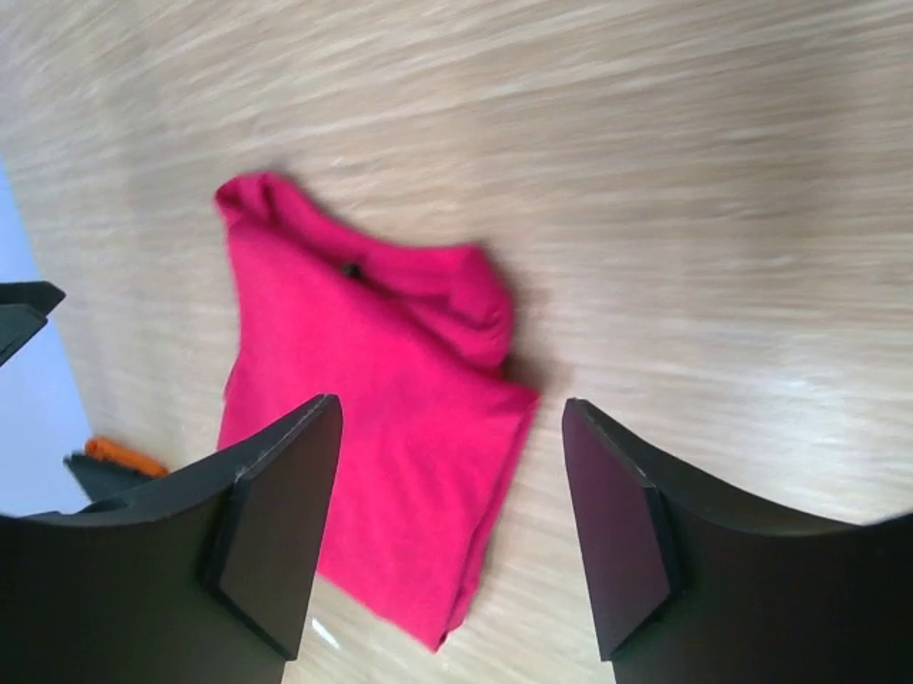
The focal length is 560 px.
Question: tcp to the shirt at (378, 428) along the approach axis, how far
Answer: 7.6 cm.

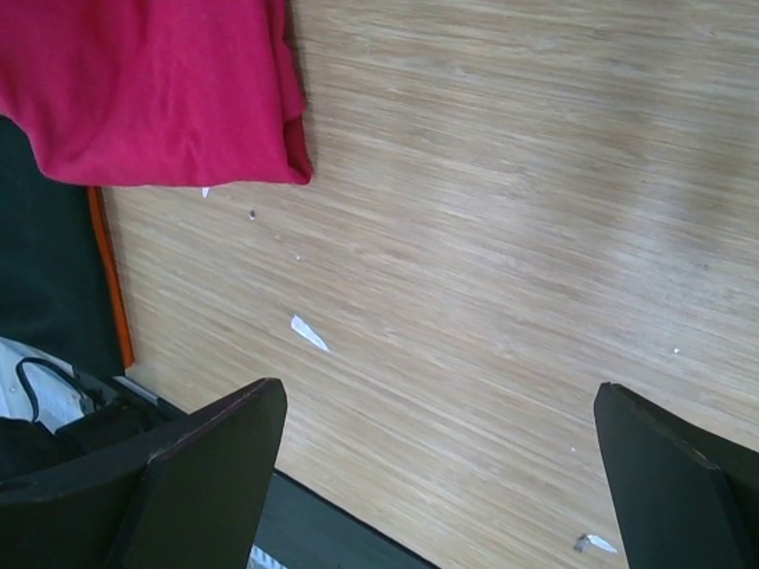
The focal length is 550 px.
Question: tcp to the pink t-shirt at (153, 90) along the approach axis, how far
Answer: 24.0 cm.

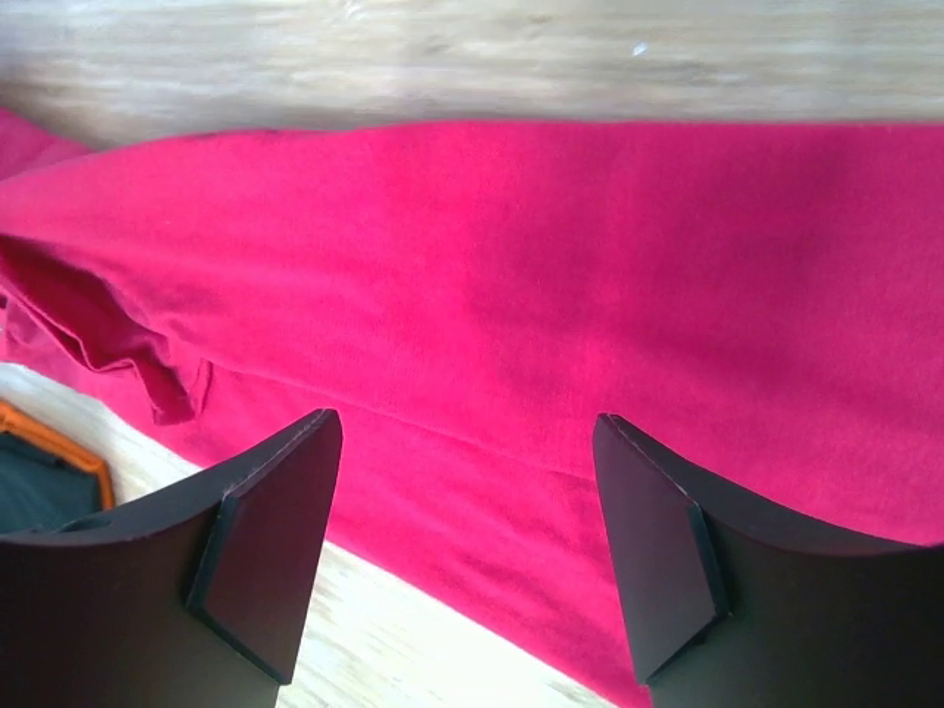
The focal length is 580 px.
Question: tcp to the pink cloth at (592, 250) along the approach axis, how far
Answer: 5.1 cm.

